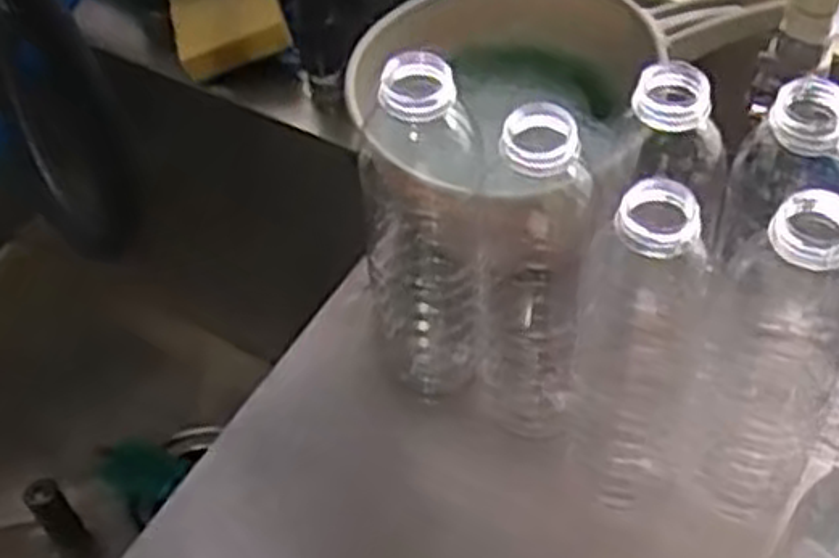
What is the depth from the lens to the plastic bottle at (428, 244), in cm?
54.3
